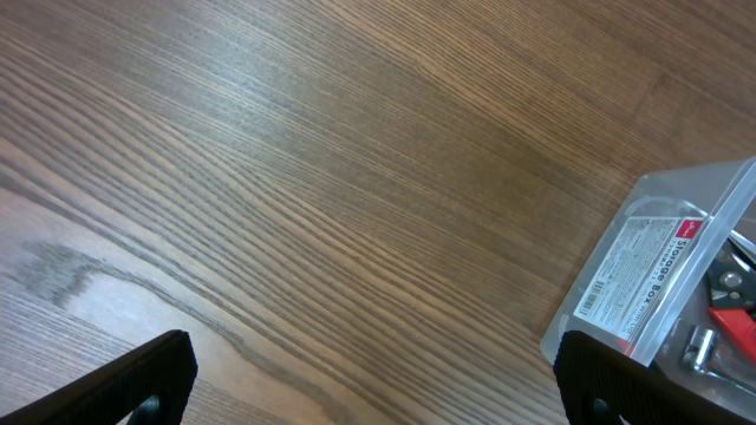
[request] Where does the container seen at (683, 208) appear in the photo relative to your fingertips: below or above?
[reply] Above.
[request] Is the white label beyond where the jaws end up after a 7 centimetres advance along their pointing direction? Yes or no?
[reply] Yes.
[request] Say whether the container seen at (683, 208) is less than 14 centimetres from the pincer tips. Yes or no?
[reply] No.
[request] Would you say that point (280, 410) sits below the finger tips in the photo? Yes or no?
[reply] Yes.
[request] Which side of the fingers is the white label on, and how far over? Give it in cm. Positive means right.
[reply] +15.6
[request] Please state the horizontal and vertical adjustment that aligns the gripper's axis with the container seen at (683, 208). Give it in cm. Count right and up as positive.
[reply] [+18.4, -2.5]
